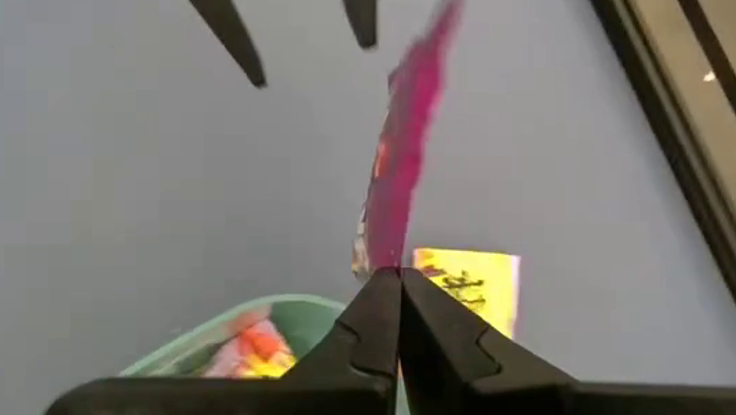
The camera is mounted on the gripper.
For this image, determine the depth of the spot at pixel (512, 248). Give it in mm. About 324 mm
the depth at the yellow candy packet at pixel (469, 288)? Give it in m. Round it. About 0.30 m
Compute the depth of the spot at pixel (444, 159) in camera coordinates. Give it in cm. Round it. About 33 cm
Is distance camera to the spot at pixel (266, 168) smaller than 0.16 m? No
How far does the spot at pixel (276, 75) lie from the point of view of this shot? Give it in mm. About 314 mm
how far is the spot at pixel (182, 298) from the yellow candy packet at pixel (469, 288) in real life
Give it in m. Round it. About 0.19 m
